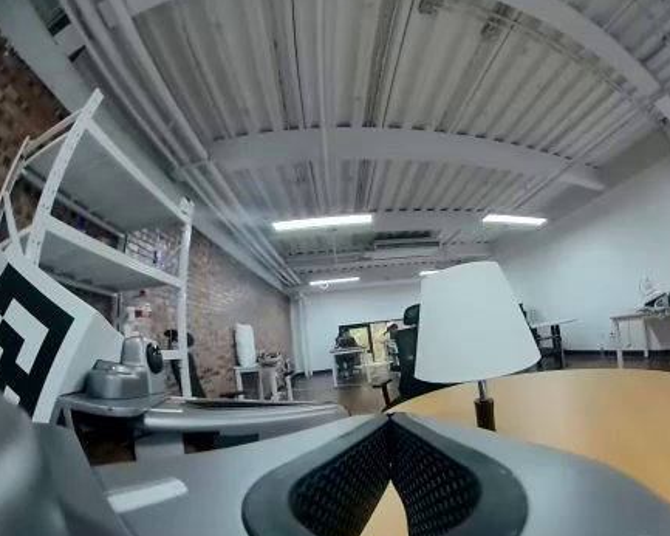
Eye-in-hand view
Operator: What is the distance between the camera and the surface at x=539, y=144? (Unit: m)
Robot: Approximately 2.08 m.
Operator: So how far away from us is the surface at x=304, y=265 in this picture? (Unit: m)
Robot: Approximately 5.16 m.
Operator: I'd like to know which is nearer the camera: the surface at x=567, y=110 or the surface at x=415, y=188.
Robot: The surface at x=567, y=110.
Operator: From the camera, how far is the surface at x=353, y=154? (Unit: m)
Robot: Approximately 2.23 m.
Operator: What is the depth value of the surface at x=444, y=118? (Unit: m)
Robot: Approximately 2.04 m.
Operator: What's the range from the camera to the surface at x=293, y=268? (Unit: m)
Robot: Approximately 5.18 m.
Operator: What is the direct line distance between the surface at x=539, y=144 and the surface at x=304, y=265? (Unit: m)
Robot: Approximately 4.65 m.
